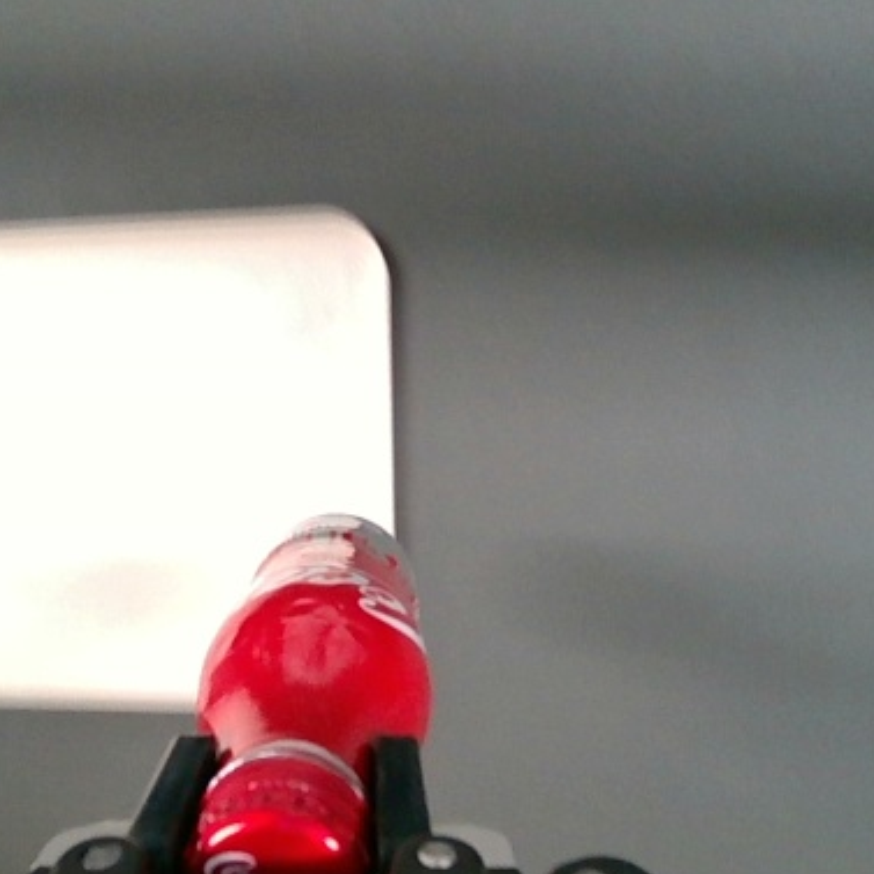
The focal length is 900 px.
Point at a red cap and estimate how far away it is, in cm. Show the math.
Pixel: (277, 856)
Endpoints: (188, 863), (369, 863)
Apparent span = 369 - 188 = 181 px
Physical span ~ 2.4 cm
Distance from the camera = focal length * physical span / apparent span = 900 * 2.4 / 181 = 11.9 cm
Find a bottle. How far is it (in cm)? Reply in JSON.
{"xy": [314, 671], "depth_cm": 15.7}
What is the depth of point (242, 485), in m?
0.495
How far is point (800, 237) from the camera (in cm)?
45.2
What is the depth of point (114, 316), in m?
0.491
